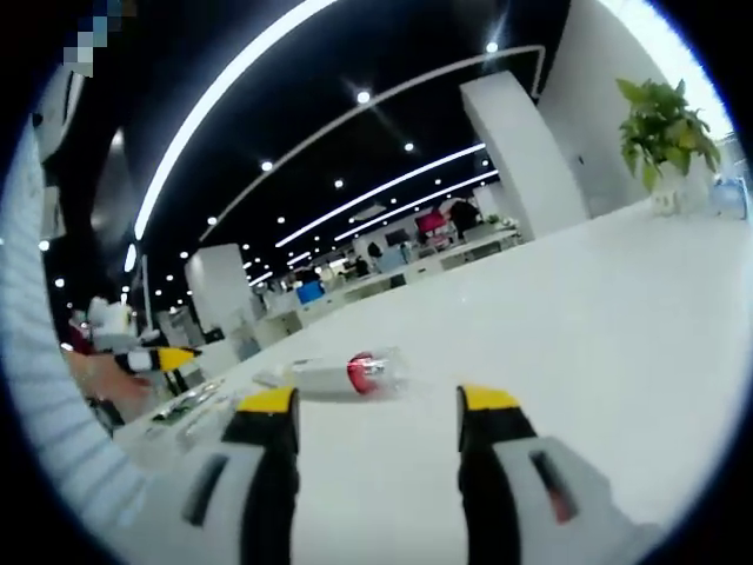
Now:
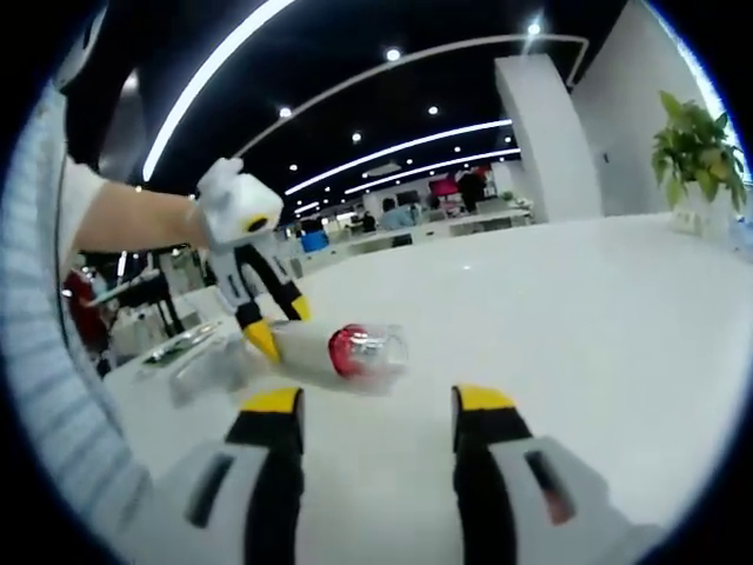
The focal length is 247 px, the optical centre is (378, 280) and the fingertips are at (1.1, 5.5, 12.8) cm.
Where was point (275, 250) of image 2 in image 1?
[273, 303]
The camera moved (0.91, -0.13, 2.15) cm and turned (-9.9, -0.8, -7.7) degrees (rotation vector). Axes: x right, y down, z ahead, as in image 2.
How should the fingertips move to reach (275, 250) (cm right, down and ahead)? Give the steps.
Match in image 1: (273, 303)
Lens distortion: too large to triangulate
Depth by eye ~ 26.1 cm
Right of the camera ~ -11.6 cm
Down from the camera ~ -3.5 cm
From the fingertips = (right, down, depth) - fingertips = (-11.6, -3.5, 26.1) - (1.1, 5.5, 12.8) = (-12.7, -9.0, 13.3) cm
Would closing now pinch that exact spot? no
